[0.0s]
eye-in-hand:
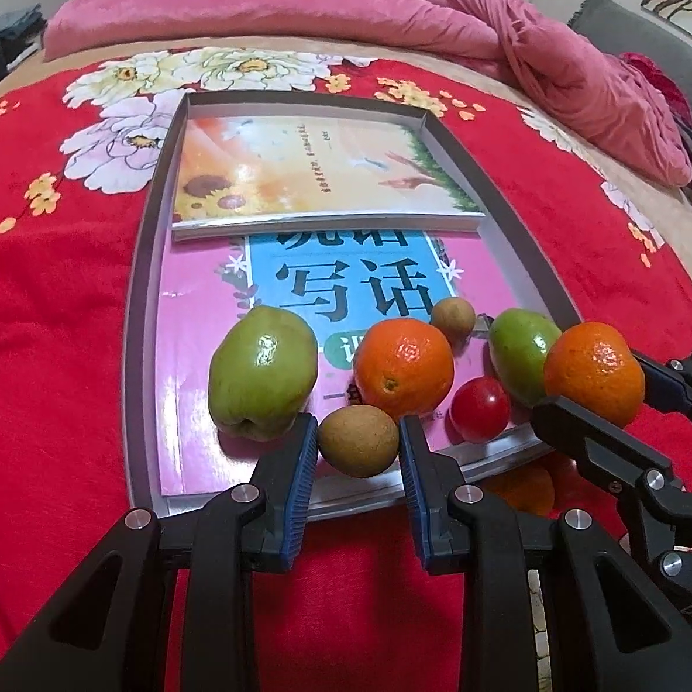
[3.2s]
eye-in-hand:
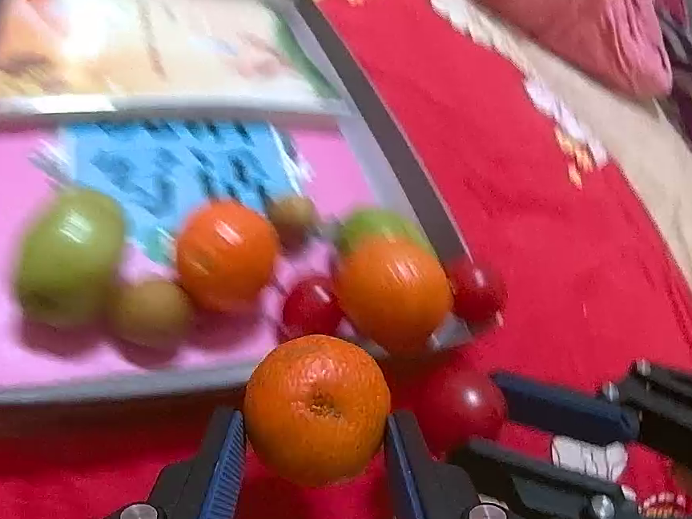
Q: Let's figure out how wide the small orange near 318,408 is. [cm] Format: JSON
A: {"estimate_cm": 3.6}
